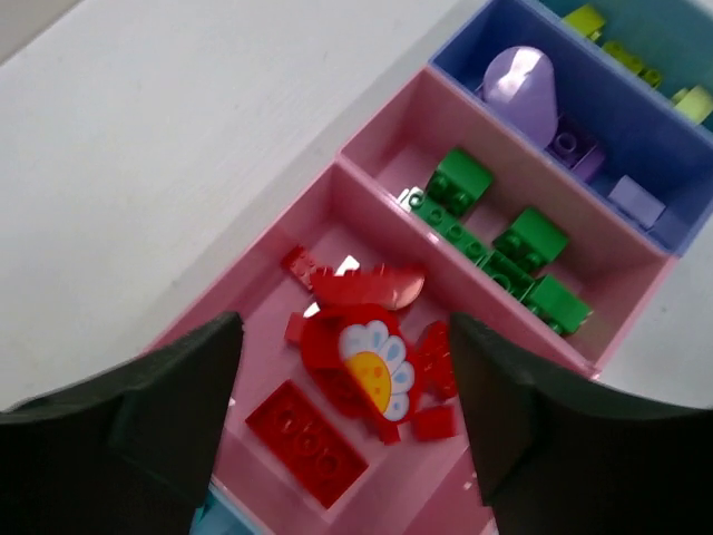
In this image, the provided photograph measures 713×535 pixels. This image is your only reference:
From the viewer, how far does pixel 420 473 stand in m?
0.26

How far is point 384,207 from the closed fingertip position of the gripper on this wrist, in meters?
0.09

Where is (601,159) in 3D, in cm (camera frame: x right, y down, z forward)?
(15.9, -7.5, 28.5)

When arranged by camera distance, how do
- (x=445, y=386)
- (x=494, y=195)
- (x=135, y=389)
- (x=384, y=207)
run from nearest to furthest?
(x=135, y=389) → (x=384, y=207) → (x=445, y=386) → (x=494, y=195)

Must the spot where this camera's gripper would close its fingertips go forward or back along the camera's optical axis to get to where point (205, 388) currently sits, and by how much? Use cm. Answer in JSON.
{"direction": "back", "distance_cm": 3.4}

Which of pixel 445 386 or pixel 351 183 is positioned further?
pixel 445 386

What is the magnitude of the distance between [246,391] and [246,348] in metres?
0.03

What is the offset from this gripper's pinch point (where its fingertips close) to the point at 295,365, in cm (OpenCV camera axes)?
(-3.3, 3.9, 11.3)

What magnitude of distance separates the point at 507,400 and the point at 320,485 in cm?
17.5

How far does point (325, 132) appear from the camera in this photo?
302mm

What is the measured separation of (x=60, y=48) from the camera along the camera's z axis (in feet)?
0.99

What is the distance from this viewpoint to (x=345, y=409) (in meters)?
0.24

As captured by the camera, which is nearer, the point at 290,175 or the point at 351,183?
the point at 351,183

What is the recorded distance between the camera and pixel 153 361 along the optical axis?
0.10m

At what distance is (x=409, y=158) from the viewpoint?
0.30 m

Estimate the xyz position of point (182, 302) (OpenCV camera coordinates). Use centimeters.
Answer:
(-11.1, 1.8, 27.1)

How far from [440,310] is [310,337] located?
0.282 ft

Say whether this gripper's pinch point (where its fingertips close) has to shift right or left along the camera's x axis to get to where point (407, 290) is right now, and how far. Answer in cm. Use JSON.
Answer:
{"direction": "right", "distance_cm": 3.2}

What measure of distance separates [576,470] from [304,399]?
188 mm

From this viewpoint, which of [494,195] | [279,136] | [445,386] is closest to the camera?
[445,386]

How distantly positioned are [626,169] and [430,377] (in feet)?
0.63

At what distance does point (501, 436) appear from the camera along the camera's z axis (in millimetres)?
93

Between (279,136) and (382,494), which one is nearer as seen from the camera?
(382,494)

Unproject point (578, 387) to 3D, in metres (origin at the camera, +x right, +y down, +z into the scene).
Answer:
(0.041, 0.021, 0.081)

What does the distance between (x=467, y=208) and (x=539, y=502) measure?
21.9cm

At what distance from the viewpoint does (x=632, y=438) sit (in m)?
0.05

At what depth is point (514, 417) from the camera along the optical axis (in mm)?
86
